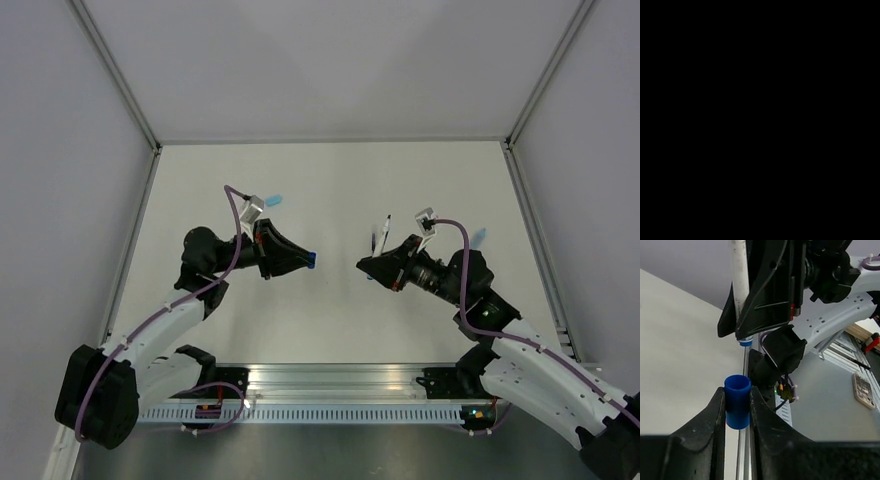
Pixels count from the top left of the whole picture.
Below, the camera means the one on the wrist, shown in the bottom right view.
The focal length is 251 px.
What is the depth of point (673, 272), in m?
0.77
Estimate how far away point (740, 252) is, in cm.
21.6
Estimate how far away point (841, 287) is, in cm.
35.9
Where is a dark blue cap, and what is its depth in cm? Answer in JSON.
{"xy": [737, 391], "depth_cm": 13.2}
